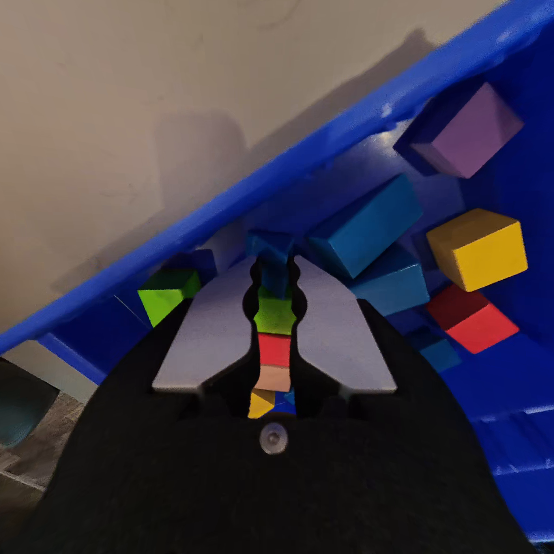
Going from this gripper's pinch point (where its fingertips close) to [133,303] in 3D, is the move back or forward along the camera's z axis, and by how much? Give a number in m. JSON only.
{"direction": "forward", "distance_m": 0.047}

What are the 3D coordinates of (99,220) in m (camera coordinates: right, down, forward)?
(-0.121, -0.039, 0.158)

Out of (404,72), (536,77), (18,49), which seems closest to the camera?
(404,72)

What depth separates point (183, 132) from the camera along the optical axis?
0.129 m

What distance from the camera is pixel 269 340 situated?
0.157 metres

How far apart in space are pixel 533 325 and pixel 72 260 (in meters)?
0.331

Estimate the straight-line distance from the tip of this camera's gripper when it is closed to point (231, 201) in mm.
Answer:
98

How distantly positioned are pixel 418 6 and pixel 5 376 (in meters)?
0.445

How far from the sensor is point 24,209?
15.7cm

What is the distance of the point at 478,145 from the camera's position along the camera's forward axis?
0.100 meters

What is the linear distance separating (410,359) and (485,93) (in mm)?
108

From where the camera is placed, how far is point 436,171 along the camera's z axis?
0.128 metres

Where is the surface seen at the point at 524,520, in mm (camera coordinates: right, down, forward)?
(126, 124, 118)

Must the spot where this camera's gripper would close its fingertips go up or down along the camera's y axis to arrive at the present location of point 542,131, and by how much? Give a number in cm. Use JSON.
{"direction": "up", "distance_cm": 4.9}

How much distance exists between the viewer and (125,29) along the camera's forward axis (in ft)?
0.360

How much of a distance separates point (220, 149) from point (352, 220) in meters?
0.085

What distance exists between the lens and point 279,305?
0.465 feet

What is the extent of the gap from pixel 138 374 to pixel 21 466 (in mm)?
3403

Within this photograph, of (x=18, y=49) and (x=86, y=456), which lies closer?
(x=86, y=456)

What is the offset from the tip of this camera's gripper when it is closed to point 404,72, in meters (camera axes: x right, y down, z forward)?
(0.021, -0.022, -0.107)

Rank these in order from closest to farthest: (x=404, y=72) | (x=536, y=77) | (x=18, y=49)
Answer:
(x=404, y=72), (x=536, y=77), (x=18, y=49)

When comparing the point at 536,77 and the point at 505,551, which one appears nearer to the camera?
the point at 505,551

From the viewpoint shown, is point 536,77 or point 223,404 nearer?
point 223,404

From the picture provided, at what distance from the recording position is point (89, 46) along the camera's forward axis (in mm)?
114

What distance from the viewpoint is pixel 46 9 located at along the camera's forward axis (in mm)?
108

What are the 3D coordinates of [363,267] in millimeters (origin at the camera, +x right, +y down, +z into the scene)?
(50, -5, 135)

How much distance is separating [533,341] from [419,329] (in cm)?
7.3
